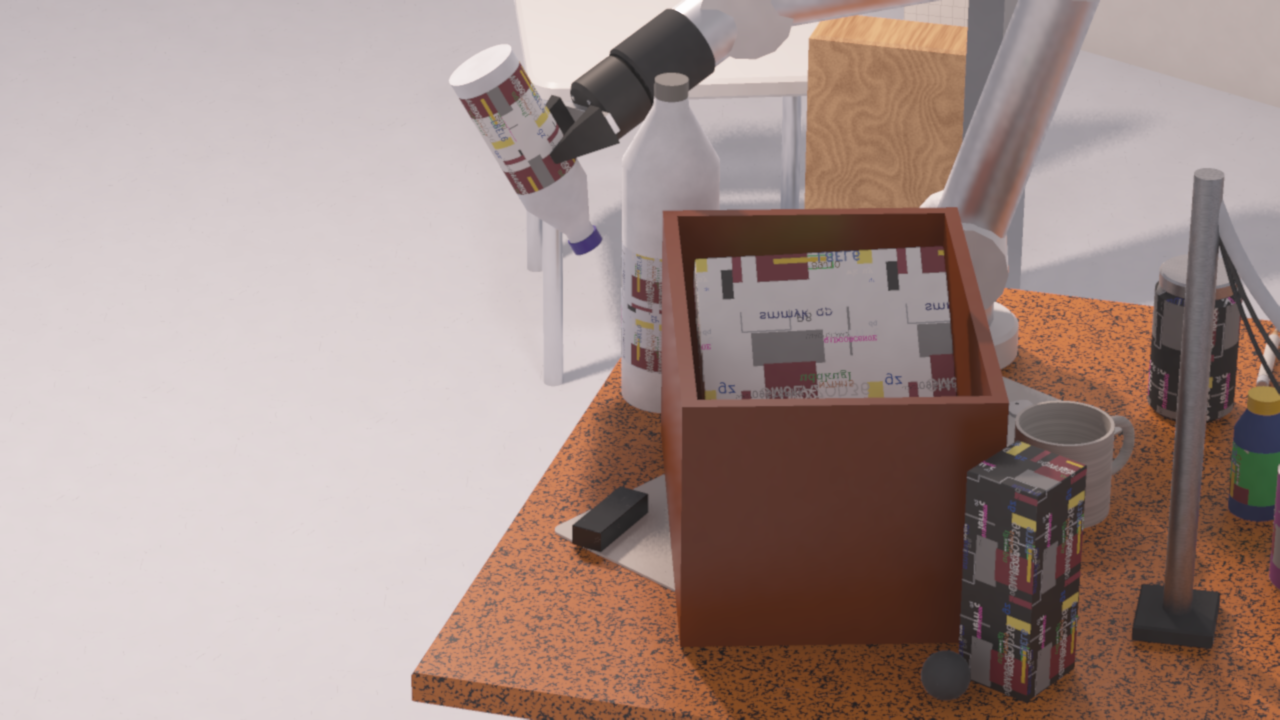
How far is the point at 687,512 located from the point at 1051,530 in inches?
11.54

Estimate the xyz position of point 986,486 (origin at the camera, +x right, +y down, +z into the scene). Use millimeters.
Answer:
(272, 99, 3080)

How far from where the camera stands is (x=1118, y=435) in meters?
3.550

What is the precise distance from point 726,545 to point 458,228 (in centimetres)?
288.0

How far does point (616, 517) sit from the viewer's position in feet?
11.033

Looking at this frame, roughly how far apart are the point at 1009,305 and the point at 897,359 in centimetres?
58.5

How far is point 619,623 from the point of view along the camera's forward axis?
10.645 feet

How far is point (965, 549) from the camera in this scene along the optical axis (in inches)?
122.74

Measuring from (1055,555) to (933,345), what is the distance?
0.230 m

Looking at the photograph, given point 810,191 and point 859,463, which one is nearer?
point 859,463

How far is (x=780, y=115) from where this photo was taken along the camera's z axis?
6.407m

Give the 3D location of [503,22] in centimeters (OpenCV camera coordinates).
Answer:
(-23.5, -58.2, 677.3)

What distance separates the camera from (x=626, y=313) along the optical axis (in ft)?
11.704

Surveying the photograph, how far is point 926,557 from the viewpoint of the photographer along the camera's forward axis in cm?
317.7

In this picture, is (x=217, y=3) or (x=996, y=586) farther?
(x=217, y=3)

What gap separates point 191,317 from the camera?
5.720 metres

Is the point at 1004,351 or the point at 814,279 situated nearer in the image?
the point at 814,279

